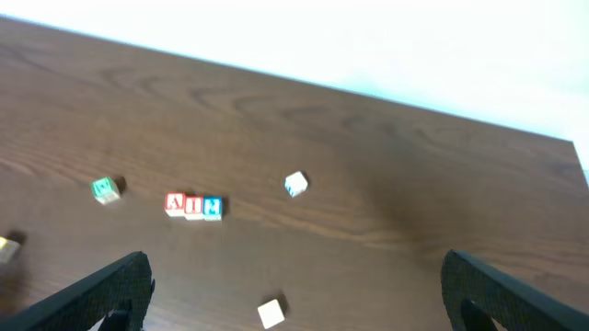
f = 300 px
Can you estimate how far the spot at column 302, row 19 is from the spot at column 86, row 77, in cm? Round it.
Looks like 48 cm.

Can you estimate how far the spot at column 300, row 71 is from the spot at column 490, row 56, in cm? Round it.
Looks like 38 cm.

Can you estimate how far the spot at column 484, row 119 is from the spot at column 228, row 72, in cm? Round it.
Looks like 62 cm.

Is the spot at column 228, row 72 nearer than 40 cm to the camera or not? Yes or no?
No.

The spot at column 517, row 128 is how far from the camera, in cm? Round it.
Approximately 71 cm.

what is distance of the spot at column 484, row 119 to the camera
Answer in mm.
Approximately 713 mm.

